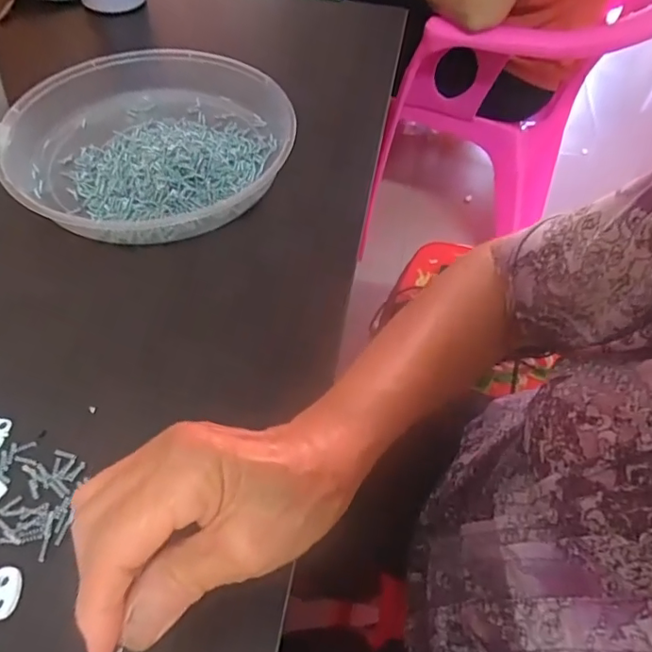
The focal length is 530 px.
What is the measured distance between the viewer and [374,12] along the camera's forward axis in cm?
65.7

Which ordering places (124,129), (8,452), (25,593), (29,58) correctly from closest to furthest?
(25,593) < (8,452) < (124,129) < (29,58)

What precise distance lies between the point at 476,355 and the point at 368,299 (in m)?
1.044

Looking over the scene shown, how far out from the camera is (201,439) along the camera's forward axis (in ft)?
0.677

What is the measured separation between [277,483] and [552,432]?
14.5 cm

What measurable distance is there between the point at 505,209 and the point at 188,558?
139.8 centimetres

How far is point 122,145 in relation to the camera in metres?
0.464

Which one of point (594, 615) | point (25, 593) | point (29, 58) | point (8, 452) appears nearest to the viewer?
point (594, 615)

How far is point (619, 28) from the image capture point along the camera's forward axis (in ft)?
2.662

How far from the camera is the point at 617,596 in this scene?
9.16 inches

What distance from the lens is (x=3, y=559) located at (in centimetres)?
28.4

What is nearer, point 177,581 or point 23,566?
point 177,581

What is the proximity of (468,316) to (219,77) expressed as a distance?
357 millimetres

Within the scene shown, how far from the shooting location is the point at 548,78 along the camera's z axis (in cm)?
103.6

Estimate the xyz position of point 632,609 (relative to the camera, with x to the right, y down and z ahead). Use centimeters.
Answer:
(12.6, 11.6, 22.5)

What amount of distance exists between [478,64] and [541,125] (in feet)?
0.962

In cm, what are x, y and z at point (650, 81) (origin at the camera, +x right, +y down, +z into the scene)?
(132.5, -99.8, 208.7)

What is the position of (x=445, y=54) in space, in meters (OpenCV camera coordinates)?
(0.214, -0.485, 0.916)

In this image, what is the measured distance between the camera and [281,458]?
0.726ft

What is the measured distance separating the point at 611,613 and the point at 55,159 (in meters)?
0.499

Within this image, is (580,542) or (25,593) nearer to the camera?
(580,542)

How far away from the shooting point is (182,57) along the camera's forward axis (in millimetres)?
507

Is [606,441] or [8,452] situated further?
[8,452]
